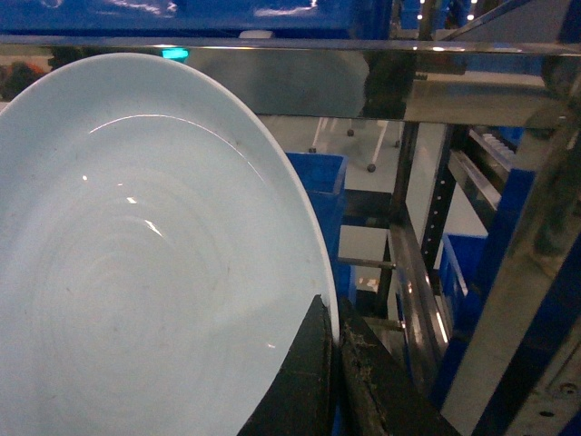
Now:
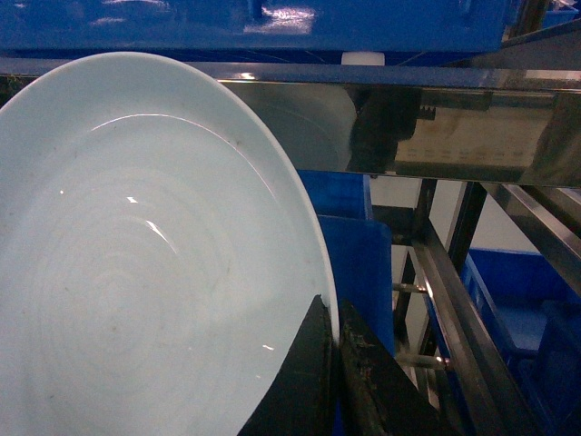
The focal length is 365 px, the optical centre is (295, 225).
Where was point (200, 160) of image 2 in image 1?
moved
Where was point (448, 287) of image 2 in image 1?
[416, 267]
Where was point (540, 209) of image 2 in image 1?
[488, 187]
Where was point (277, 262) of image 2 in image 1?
moved
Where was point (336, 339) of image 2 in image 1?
on the gripper
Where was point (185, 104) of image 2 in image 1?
moved
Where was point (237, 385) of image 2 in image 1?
moved
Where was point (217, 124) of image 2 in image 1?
moved
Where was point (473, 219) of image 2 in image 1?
[446, 204]
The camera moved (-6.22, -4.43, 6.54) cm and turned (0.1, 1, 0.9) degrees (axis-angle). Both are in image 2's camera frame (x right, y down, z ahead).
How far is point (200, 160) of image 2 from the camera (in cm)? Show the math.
In image 1: it moved, so can't triangulate
Depth by eye ≈ 12.3 cm
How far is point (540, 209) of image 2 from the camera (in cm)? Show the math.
In image 1: (488, 187)
Lens distortion: small
Corrected for the turn = (488, 187) rotated by (-0.1, -1, -0.9) degrees = (479, 185)
Shift in x = 479 - 540 = -61 px
Pixels from centre = 479 - 295 = 184 px
Depth = (focal length · move right - pixels from centre · move ahead) / shift = (365 · (-6.22) - 184 · 6.54) / (-61) = (-2270.3 - 1203.36) / (-61) = -3473.66 / (-61) = 56.9 cm
